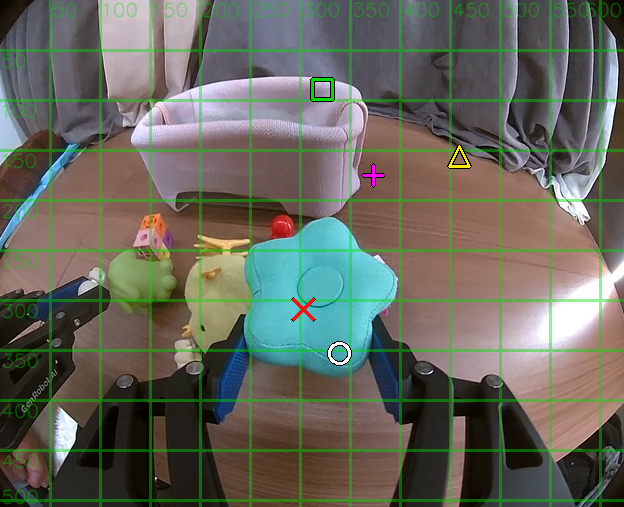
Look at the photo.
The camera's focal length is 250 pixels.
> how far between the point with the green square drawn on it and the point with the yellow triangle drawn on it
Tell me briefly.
Looks like 11.5 inches.
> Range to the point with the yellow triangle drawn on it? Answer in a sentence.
The point with the yellow triangle drawn on it sits about 14.9 inches away.
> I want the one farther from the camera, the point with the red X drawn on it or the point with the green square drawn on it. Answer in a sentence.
The point with the green square drawn on it is further.
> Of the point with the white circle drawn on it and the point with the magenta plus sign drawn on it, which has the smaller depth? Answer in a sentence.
The closer one is the point with the white circle drawn on it.
